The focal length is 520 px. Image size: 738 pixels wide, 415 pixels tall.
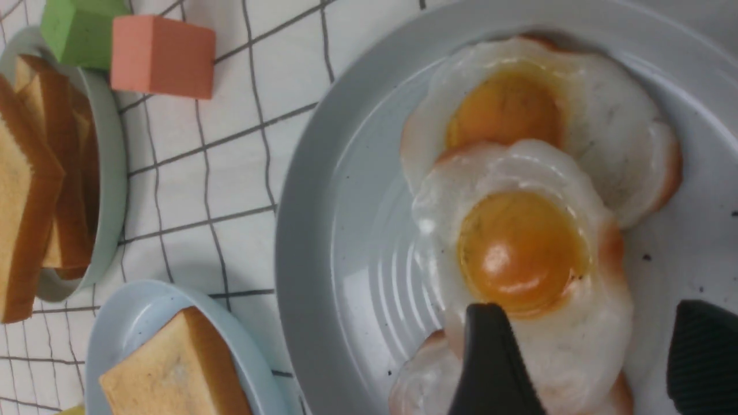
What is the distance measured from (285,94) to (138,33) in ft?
0.250

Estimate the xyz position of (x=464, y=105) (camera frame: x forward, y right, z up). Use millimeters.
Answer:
(174, 28, 37)

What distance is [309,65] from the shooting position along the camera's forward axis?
230 mm

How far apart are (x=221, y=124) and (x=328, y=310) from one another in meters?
0.115

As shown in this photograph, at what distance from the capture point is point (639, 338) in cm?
15.5

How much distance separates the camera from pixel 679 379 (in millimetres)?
105

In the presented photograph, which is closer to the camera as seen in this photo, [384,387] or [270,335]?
[384,387]

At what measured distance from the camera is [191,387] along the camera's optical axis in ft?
0.887

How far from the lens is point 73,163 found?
31.9cm

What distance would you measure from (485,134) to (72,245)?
0.268 meters

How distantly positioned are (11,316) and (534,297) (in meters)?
0.333

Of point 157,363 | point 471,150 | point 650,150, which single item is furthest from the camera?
point 157,363

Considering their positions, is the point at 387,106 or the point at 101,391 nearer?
the point at 387,106

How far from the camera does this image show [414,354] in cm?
20.2

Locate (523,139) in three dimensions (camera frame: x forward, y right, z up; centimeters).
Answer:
(15.8, 4.3, 2.3)

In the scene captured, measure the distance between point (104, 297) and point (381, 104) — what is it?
26.1 cm

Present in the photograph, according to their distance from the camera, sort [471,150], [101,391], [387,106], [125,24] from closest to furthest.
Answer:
1. [471,150]
2. [387,106]
3. [125,24]
4. [101,391]

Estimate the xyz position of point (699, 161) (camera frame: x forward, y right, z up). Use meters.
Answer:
(0.142, 0.086, 0.015)

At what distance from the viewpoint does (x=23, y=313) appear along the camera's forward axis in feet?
1.107

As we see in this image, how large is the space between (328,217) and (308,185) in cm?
1.6

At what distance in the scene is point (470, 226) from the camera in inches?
6.59

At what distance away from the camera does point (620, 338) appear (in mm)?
143

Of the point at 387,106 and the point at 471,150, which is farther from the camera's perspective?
the point at 387,106
